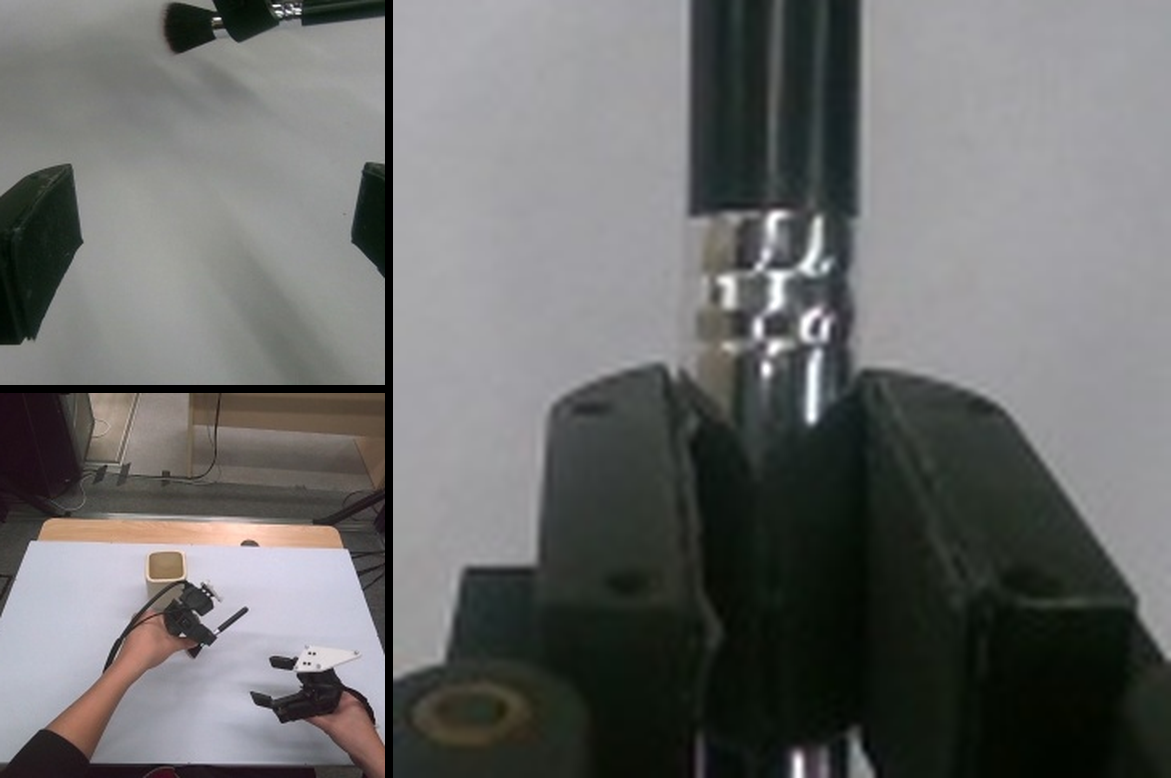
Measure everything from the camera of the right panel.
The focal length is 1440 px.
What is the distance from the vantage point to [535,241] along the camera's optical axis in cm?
15.6

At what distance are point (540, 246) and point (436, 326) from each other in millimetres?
15

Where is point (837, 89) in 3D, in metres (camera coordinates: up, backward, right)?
(0.018, -0.088, 0.003)

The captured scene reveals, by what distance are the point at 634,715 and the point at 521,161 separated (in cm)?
9.6

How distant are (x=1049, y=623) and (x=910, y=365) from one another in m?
0.093

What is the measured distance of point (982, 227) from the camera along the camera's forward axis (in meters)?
0.172

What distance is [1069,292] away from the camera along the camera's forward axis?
0.174m

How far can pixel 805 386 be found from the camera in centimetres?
8.8

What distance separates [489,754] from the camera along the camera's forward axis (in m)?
0.067

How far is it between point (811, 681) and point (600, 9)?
99 mm

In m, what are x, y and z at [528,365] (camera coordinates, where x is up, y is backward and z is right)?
(0.002, -0.154, -0.028)

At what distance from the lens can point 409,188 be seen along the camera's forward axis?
153 mm

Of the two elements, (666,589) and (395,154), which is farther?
(395,154)

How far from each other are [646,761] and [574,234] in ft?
0.305

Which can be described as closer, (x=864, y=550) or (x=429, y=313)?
(x=864, y=550)

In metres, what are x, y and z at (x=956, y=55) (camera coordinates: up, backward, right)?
(0.039, -0.174, 0.020)

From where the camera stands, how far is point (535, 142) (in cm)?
15.8

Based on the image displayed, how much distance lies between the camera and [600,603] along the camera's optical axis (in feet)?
0.240

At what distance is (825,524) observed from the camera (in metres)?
0.089
